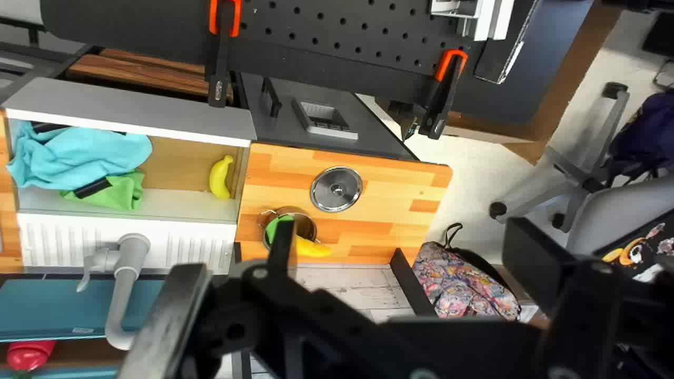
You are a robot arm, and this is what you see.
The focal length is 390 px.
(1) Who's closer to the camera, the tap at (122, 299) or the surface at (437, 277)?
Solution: The tap at (122, 299)
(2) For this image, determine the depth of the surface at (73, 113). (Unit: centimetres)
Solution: 54.9 centimetres
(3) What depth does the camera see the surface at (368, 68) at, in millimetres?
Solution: 482 millimetres
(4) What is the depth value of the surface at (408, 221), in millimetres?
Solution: 786 millimetres
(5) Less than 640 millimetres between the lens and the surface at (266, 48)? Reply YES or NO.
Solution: YES
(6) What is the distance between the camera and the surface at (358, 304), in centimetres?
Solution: 70.3 centimetres
